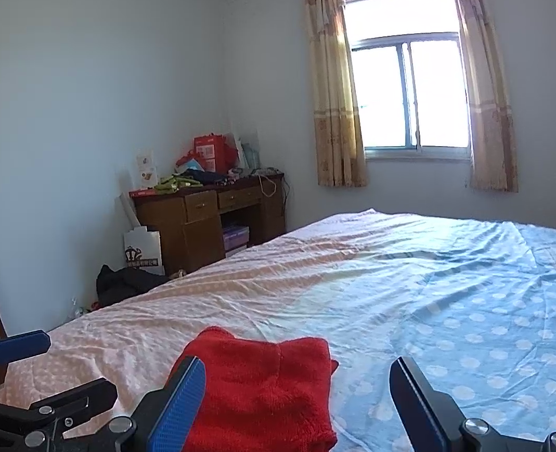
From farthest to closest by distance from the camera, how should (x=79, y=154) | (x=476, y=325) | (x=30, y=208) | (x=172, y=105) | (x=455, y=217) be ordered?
1. (x=172, y=105)
2. (x=455, y=217)
3. (x=79, y=154)
4. (x=30, y=208)
5. (x=476, y=325)

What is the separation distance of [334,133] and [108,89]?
1720 millimetres

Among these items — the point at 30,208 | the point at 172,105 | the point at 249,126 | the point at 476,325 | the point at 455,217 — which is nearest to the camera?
the point at 476,325

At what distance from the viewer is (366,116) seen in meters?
2.37

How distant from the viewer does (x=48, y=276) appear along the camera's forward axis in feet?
5.32

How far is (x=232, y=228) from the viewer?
7.895 ft

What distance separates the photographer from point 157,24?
2218 millimetres

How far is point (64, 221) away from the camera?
1726 mm

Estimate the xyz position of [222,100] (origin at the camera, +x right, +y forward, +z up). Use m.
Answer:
(-0.543, 2.924, 1.235)

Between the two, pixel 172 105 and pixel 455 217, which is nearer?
pixel 455 217

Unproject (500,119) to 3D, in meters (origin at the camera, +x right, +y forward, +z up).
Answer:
(1.417, 1.649, 0.765)

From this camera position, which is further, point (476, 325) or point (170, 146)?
point (170, 146)

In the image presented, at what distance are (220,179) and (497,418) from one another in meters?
2.08

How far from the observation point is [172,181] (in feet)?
6.26

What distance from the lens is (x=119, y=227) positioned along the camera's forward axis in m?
2.09

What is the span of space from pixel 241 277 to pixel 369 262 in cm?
32.3

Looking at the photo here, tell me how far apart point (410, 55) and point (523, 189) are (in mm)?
1284

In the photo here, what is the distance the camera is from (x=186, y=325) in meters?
0.52

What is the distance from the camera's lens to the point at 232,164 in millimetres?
2696

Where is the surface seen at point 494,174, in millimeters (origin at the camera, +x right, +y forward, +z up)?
(1393, 1736, 393)

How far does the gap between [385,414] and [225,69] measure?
10.745 ft

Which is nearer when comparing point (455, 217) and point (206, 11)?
point (455, 217)

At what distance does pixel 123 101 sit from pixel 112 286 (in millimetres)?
1336
